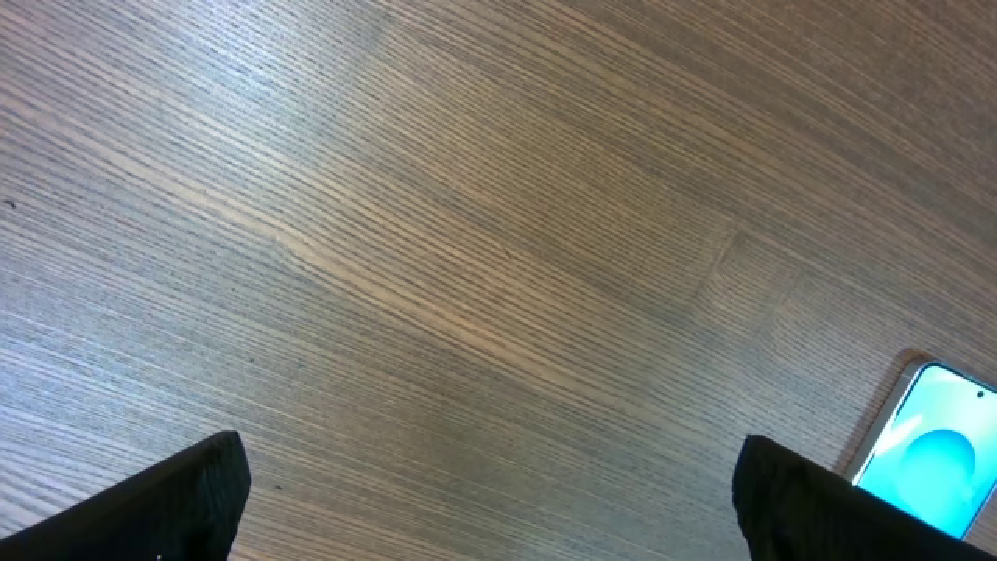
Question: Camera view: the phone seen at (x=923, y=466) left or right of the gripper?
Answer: Right.

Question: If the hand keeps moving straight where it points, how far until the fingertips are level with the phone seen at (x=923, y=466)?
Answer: 10.6 cm.

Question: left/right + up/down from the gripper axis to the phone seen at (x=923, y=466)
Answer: 20.3 cm right / 11.2 cm down.

